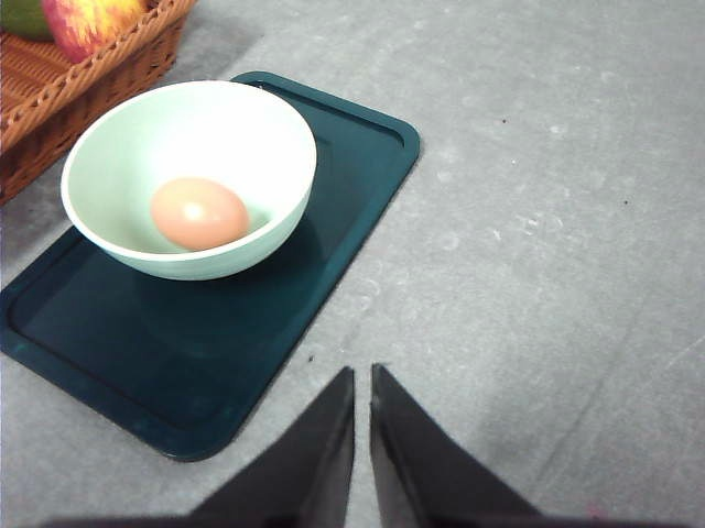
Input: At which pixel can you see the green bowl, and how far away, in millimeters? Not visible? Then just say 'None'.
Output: [253, 133], 307 mm
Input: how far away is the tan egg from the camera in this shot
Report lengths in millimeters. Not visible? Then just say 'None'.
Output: 270 mm
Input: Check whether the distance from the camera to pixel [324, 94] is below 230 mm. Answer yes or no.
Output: no
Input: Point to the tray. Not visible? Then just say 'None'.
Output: [331, 253]
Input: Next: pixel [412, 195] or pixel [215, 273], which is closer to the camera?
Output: pixel [215, 273]
